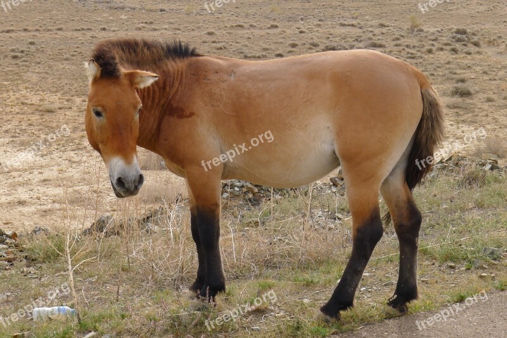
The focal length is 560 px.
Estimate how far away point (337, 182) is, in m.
10.41
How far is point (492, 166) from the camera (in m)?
10.21
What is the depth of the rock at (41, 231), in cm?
810.9
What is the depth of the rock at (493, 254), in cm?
628.1
